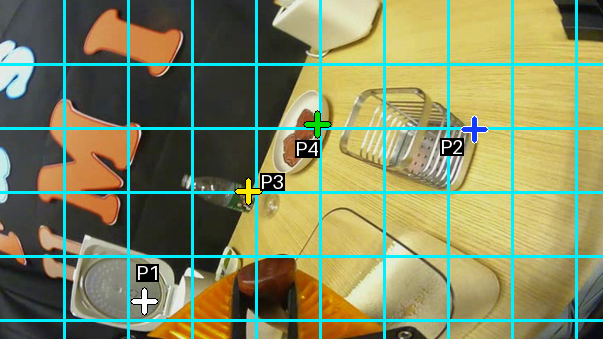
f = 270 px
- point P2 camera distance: 0.241 m
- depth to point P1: 0.536 m
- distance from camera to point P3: 0.583 m
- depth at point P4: 0.548 m
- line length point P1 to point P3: 0.453 m
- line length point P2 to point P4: 0.349 m
